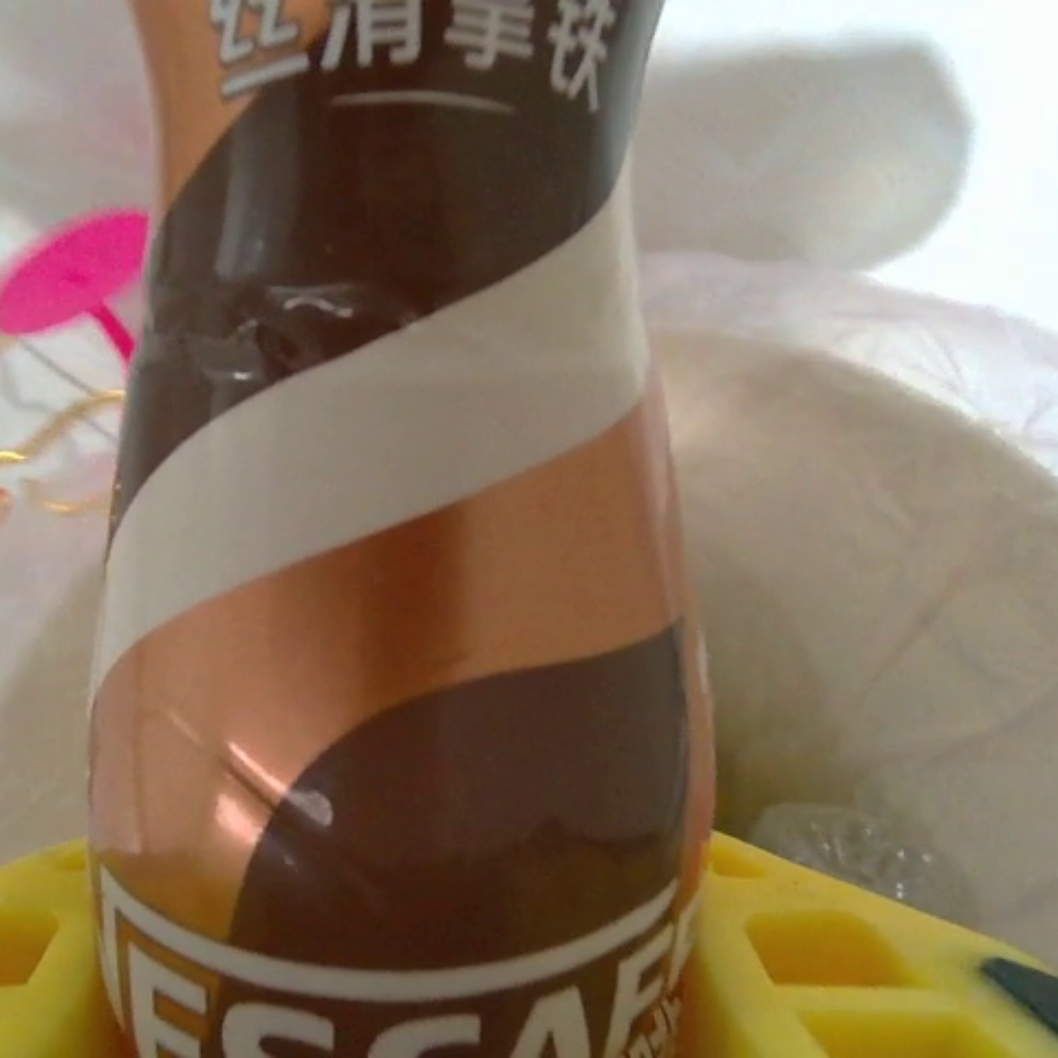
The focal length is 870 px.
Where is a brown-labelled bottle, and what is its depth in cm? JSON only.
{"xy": [404, 552], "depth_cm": 5.6}
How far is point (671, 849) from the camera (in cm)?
6.0
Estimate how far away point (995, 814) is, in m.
0.201
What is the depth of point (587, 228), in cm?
6.3
